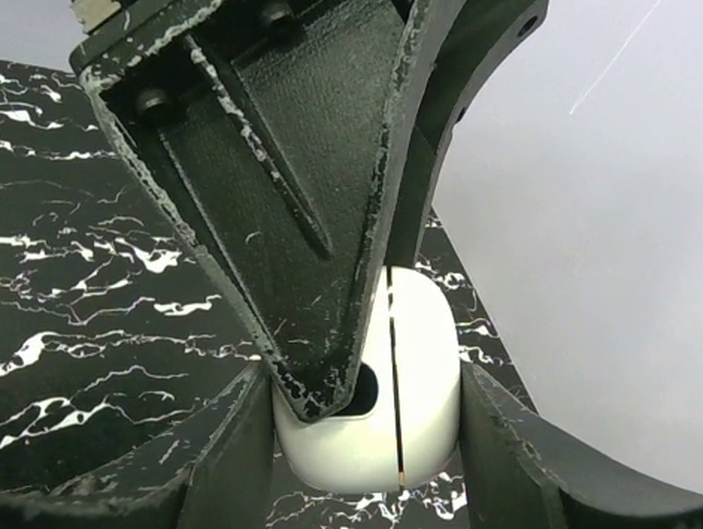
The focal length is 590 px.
Tell me the distance from the viewpoint to the point at 284,260. Roughly is fine. Spell it out.
Twelve centimetres

Which has more distance from the camera: the point at 308,514 or the point at 694,333?
The point at 694,333

Can you see whether the point at 151,227 or the point at 227,232 is farther from the camera?
The point at 151,227

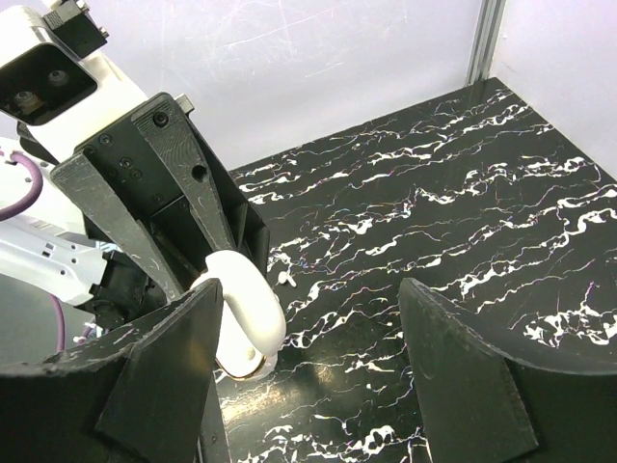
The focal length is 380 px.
Tell me the distance from the viewpoint to the point at 480,50. Roughly is fine. Spell it out.
Seventy-seven centimetres

Which has more distance from the camera: the point at 329,446 or the point at 283,243?
The point at 283,243

Can you see whether the point at 97,107 or the point at 541,223 is farther from the camera?
The point at 541,223

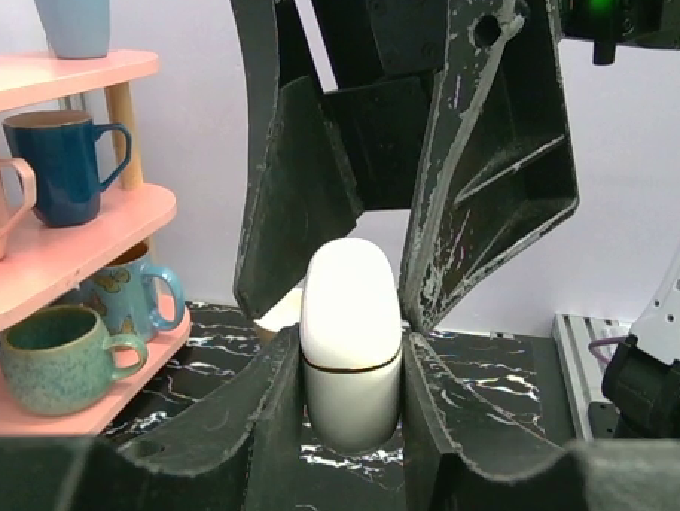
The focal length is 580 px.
Tell me the distance from the viewpoint to the point at 399,233. Roughly is fine. Spell it out.
Eighty-four centimetres

Which has more distance from the camera: the point at 301,407 or the point at 653,23?
The point at 653,23

Can you see whether the point at 76,346 or the point at 463,75 is farther from the camera?
The point at 76,346

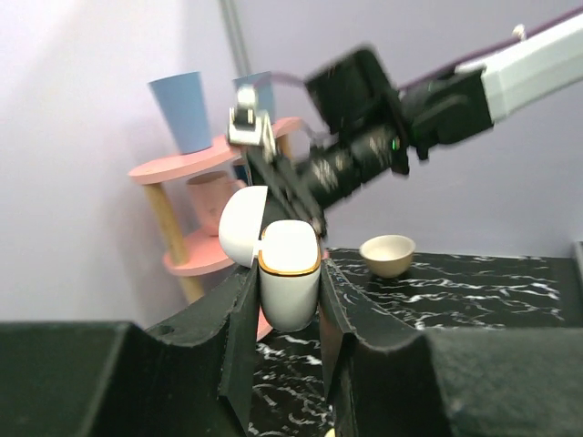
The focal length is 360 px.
Tell me the distance from the viewpoint to the point at 379,332. Roughly is fine. Spell it out.
Seven centimetres

Which has more distance from the camera: the point at 214,403 or the point at 410,275?
The point at 410,275

Can you see whether the point at 547,314 or the point at 136,108 is farther from the camera?
The point at 136,108

